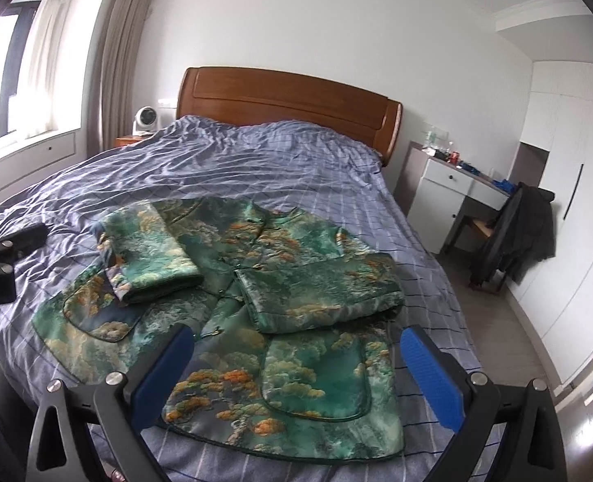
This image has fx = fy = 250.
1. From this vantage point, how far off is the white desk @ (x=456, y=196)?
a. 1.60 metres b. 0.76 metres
a
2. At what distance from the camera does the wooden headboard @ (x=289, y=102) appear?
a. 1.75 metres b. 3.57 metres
a
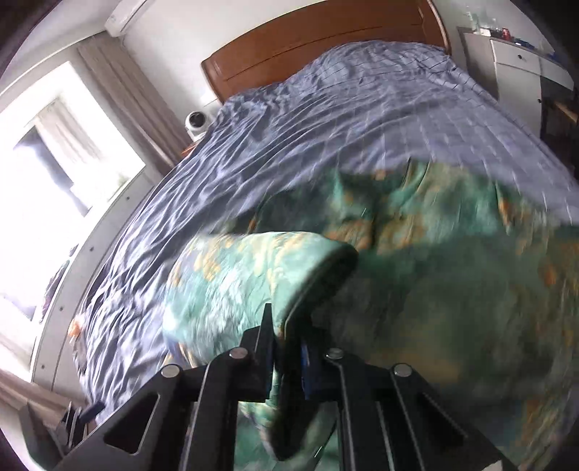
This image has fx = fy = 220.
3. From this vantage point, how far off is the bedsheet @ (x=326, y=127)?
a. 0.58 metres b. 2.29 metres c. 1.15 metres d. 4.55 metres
a
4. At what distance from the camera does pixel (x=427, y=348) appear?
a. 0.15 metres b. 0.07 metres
a
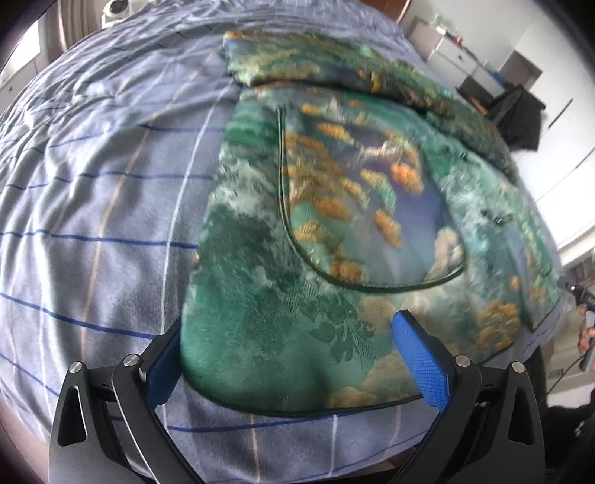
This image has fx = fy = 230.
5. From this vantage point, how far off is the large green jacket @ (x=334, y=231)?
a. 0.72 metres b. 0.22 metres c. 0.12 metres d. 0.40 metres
c
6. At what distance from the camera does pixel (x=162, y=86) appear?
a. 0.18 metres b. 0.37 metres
a
